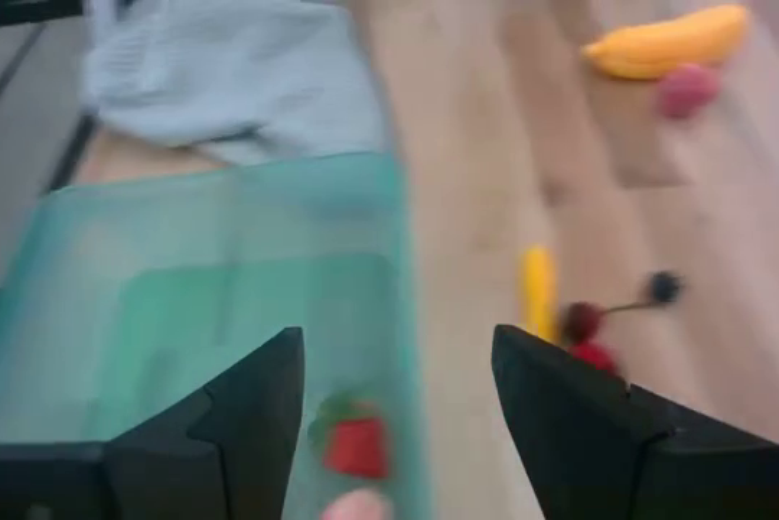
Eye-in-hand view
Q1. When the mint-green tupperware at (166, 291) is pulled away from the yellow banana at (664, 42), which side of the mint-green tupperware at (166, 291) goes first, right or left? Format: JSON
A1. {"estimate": "left"}

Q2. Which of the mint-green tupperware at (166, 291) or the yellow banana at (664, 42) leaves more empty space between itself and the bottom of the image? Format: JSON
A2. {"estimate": "the yellow banana"}

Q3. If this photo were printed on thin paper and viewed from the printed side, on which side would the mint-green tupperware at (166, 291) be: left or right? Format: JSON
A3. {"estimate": "left"}

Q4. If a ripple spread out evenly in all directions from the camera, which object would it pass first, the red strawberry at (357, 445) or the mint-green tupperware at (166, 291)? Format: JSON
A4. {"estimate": "the red strawberry"}

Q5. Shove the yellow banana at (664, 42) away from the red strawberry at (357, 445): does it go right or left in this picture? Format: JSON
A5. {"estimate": "right"}

